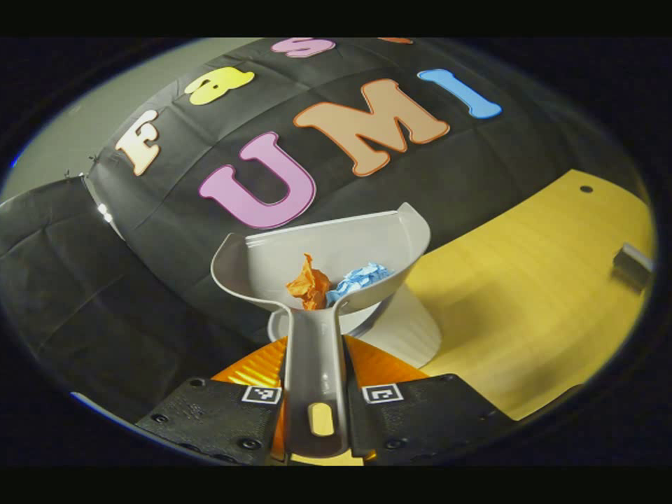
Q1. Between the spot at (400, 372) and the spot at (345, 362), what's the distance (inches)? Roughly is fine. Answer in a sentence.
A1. My estimate is 1 in.

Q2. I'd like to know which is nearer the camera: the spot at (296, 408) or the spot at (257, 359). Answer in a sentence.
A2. It looks like the spot at (296, 408) is nearer.

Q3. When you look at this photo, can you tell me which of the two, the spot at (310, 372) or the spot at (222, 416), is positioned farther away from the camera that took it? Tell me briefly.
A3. The spot at (310, 372).

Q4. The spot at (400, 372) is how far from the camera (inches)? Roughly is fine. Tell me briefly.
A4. 3 in.

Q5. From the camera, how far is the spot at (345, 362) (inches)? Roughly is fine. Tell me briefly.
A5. 4 in from the camera.

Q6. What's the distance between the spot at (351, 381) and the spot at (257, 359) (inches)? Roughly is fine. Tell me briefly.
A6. About 2 in, straight-line.

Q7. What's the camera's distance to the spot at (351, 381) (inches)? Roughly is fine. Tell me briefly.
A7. 3 in, roughly.

